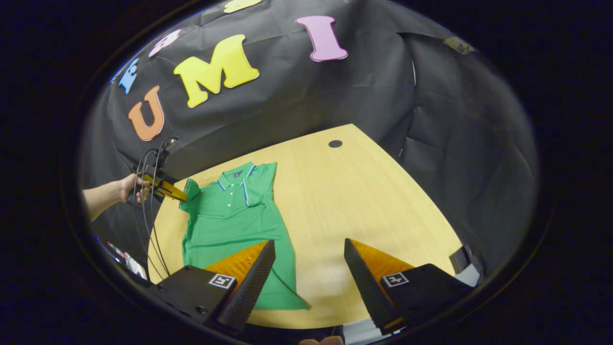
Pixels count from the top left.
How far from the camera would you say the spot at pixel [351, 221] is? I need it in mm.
~317mm
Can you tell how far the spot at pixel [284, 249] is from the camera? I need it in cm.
~30cm
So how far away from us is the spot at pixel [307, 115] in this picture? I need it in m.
~0.62m
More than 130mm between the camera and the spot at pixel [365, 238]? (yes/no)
yes
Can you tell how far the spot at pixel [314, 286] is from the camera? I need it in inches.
~9in
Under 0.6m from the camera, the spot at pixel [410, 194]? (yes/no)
yes
